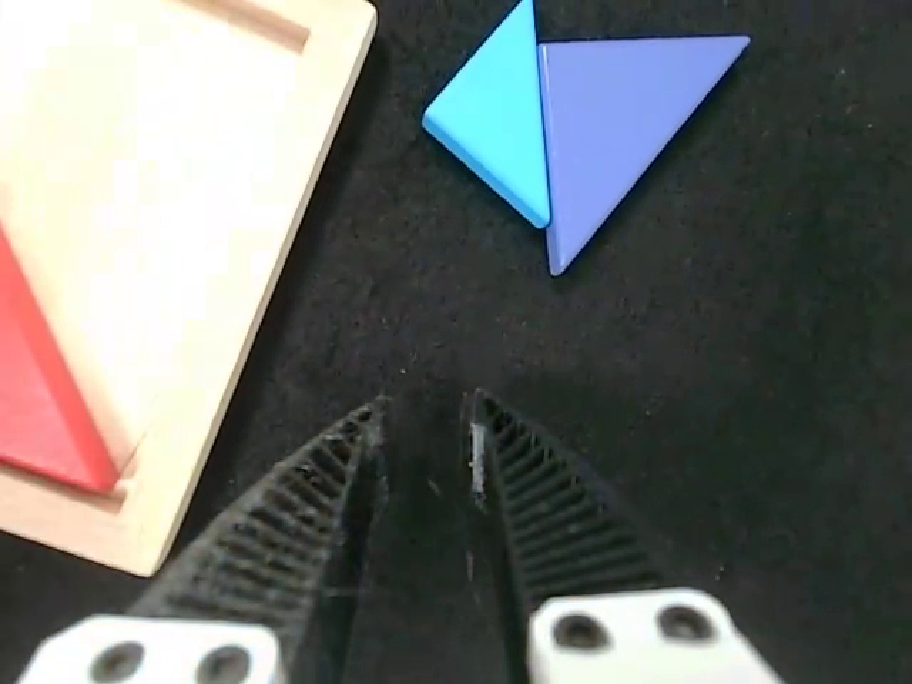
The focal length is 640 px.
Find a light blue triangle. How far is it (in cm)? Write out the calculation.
Location: (498, 116)
Endpoints: (422, 123), (541, 113)
Size in pixels = √((541 - 422)² + (123 - 113)²) = 119 px
Physical size ≈ 2.6 cm
Depth = focal length · physical size / size in pixels = 640 · 2.6 / 119 = 14.0 cm
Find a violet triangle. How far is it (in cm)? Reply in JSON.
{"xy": [627, 107], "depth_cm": 14.2}
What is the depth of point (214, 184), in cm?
13.7
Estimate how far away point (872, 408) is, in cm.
15.8
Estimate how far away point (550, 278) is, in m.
0.147
